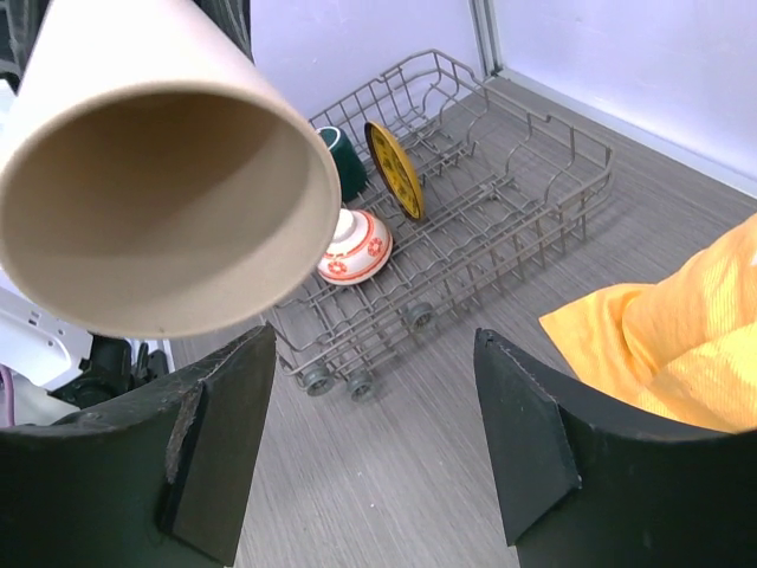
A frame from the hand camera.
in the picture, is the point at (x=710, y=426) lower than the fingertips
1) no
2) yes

2

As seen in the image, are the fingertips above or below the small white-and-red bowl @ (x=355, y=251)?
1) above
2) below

2

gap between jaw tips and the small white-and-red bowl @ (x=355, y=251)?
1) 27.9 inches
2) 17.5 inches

2

